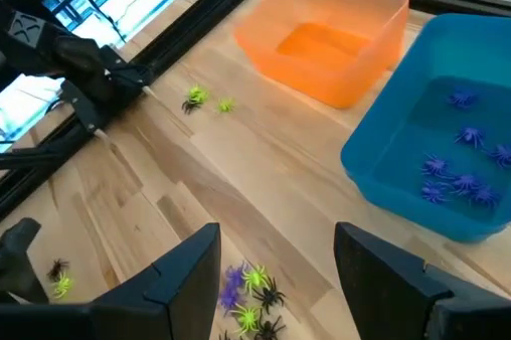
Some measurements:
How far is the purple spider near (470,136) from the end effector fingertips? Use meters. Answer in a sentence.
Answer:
Right now, the purple spider near (470,136) is 0.282 m from the gripper tips.
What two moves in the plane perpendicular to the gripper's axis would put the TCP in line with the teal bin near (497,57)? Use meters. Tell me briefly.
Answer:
You'd move 0.219 m right and 0.056 m up.
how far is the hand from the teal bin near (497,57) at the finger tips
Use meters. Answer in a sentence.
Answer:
The teal bin near (497,57) lies roughly 0.321 m from the fingertips.
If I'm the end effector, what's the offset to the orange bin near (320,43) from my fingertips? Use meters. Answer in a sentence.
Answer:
To touch the orange bin near (320,43), the robot must shift its gripper 0.083 m right, 0.074 m up and 0.394 m forward.
